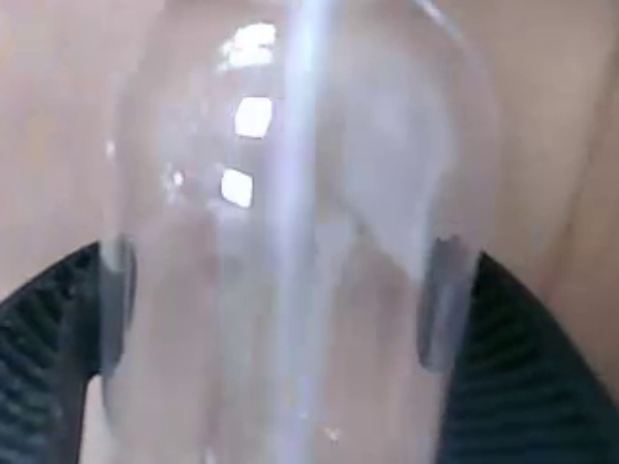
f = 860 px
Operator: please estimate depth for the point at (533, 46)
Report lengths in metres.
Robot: Somewhere near 0.137 m.
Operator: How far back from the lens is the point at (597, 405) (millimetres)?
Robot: The camera is 102 mm from the point at (597, 405).
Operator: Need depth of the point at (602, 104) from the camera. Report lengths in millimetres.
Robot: The point at (602, 104) sits about 141 mm away.
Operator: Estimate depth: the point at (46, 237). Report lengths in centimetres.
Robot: Its depth is about 14.4 cm.
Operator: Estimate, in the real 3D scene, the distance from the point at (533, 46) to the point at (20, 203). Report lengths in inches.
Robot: Around 3.4 in, point to point.
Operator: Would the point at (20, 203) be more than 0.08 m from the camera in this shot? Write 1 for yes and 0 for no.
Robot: 1
